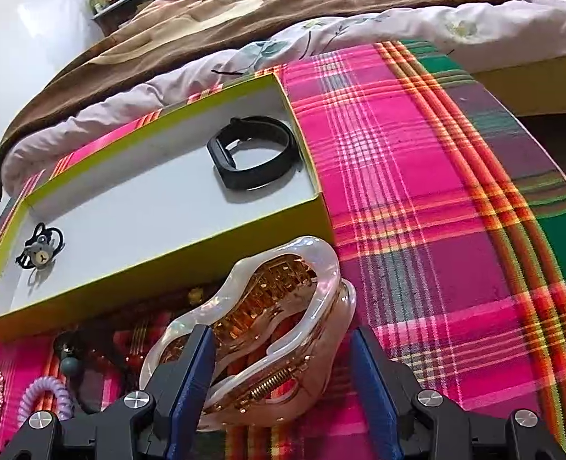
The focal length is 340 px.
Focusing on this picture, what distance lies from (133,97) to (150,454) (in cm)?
69.4

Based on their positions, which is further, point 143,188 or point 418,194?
point 143,188

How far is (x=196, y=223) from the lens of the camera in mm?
204

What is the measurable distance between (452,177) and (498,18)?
57.8 centimetres

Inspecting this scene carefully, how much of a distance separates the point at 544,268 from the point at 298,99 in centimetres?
22.4

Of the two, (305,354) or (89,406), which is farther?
(89,406)

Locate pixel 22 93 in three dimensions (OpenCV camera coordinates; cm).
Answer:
(-138.9, -76.1, 130.5)

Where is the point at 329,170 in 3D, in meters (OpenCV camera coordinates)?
(0.028, -0.036, 0.203)

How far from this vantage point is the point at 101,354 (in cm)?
15.5

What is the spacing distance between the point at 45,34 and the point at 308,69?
2.157 metres

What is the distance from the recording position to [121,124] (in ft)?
2.020

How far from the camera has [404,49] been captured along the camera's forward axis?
0.289m

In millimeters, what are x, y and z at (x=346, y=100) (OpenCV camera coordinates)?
(49, -102, 248)

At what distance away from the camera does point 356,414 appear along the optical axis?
0.368ft

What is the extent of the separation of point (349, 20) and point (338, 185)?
48.5 cm

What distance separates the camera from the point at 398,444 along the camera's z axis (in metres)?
0.064

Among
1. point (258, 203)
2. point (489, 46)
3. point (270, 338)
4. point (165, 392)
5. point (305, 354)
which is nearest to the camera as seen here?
point (165, 392)

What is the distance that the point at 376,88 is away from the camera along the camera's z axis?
251mm

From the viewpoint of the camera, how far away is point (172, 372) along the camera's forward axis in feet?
0.282

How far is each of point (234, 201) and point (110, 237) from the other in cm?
10.0

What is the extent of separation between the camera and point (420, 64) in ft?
0.859

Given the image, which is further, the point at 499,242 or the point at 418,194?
the point at 418,194

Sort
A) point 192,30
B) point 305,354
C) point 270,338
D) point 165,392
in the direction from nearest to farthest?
1. point 165,392
2. point 305,354
3. point 270,338
4. point 192,30
